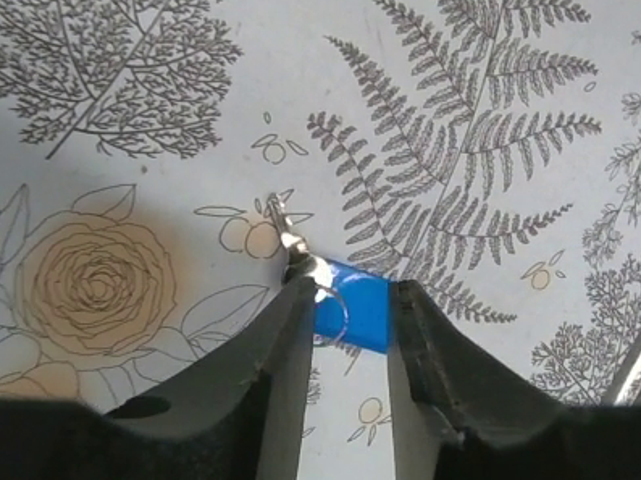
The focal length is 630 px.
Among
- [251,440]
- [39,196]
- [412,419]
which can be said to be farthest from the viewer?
[39,196]

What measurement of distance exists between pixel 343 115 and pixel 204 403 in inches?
4.55

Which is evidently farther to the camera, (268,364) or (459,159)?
(459,159)

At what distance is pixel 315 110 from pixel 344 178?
0.02 metres

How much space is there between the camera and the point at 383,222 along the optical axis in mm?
188

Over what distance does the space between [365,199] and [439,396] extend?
110mm

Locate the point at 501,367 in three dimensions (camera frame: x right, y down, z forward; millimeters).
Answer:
(26, 19, 91)

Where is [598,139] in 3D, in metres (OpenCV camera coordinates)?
(0.096, -0.035, 0.210)

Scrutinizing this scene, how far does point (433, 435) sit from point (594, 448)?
0.135ft

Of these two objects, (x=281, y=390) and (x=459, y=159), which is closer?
(x=281, y=390)

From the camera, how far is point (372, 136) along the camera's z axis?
7.13 inches

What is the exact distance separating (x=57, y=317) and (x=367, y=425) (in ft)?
0.32

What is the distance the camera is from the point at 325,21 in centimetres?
17.0

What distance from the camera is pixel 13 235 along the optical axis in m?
0.15

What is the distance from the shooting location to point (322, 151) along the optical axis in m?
0.18

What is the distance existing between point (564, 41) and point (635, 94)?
0.04 meters

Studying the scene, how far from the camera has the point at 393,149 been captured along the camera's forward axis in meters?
0.18

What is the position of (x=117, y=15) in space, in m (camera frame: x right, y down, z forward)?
(-0.049, -0.054, 0.152)

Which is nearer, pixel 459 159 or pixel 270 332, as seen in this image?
pixel 270 332

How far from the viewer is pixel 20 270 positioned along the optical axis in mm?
157

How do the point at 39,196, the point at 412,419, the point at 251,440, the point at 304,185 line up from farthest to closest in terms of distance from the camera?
1. the point at 304,185
2. the point at 39,196
3. the point at 412,419
4. the point at 251,440

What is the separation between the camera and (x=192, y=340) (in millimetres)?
175

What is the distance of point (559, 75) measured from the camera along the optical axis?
0.20m
